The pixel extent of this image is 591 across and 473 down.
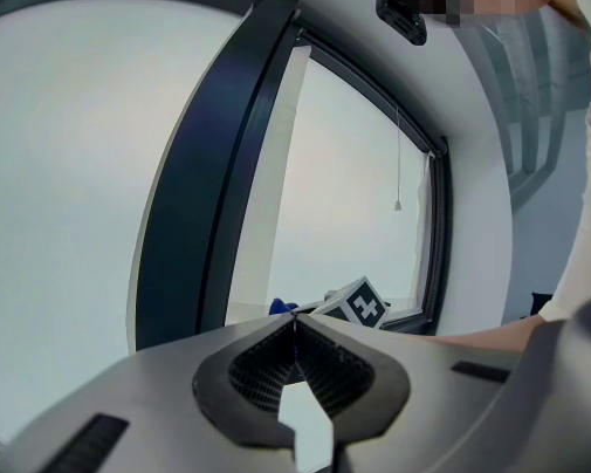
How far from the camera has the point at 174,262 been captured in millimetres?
183

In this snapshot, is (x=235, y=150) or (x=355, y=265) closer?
(x=235, y=150)

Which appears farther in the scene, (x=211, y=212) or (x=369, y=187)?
(x=369, y=187)

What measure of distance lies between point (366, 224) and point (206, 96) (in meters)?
0.47

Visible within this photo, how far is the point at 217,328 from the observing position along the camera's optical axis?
22.8 centimetres

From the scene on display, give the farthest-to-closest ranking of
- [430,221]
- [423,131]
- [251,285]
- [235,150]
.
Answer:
1. [430,221]
2. [423,131]
3. [251,285]
4. [235,150]

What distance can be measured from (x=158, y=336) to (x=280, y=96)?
508 millimetres

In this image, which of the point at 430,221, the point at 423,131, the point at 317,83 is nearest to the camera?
the point at 317,83

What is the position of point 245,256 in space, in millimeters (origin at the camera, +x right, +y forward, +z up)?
(-96, 331, -40)

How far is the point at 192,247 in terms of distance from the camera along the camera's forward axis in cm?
19.4

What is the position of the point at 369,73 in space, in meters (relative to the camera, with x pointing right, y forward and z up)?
(0.220, 0.377, 0.478)

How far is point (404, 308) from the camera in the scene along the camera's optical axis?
0.63m

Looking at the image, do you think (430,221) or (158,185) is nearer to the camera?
(158,185)

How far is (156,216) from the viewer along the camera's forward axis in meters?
0.17

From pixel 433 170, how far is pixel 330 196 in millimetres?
643

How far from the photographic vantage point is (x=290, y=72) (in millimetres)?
352

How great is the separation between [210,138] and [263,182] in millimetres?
156

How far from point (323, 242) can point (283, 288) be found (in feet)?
0.46

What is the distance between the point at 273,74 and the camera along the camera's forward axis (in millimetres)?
254

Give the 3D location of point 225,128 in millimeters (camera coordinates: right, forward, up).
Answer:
(-94, 202, 144)

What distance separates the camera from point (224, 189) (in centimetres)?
21.8

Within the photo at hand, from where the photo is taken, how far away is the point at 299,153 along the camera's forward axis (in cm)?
37.8

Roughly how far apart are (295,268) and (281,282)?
0.142 feet
